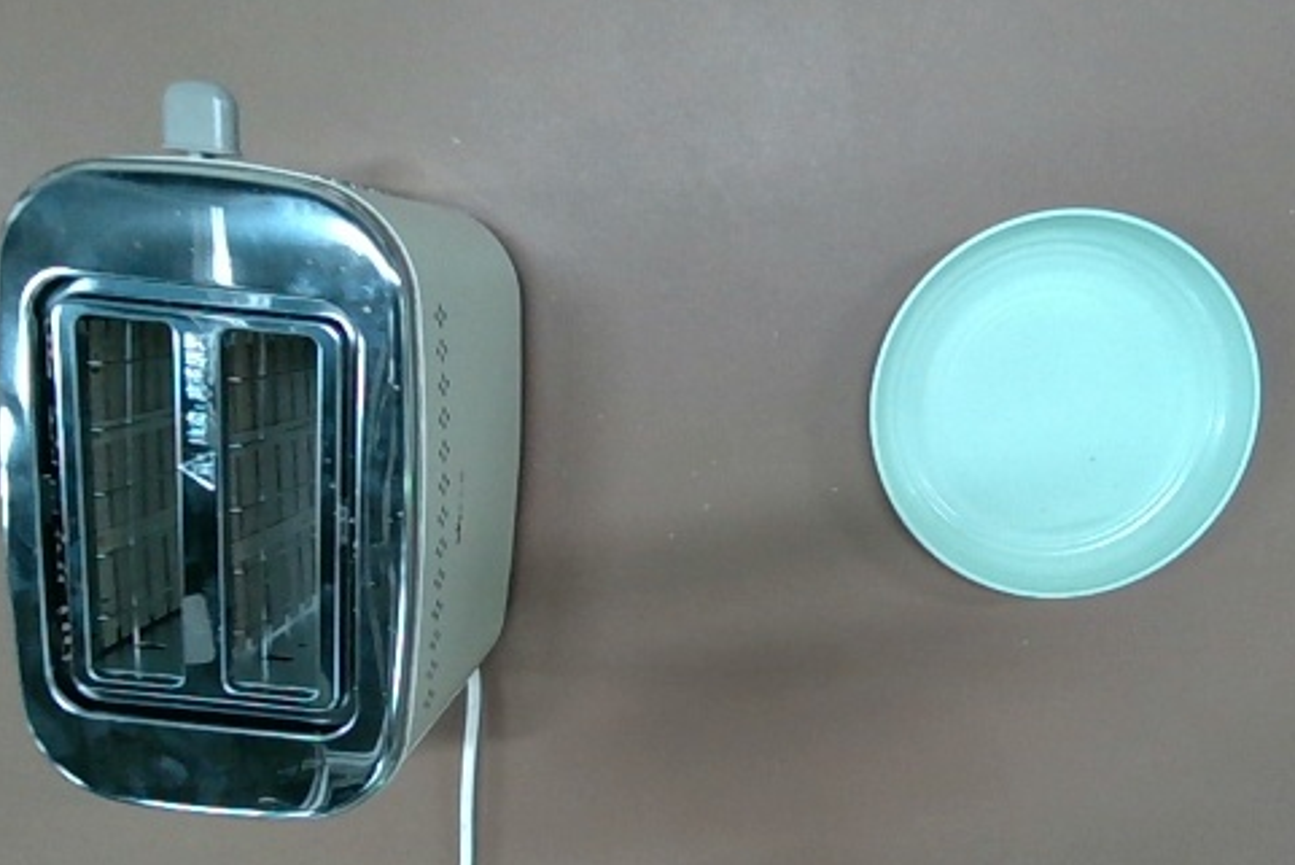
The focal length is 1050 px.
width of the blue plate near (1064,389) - 8 inches
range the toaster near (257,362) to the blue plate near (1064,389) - 15 inches
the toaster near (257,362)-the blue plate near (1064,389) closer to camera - The toaster
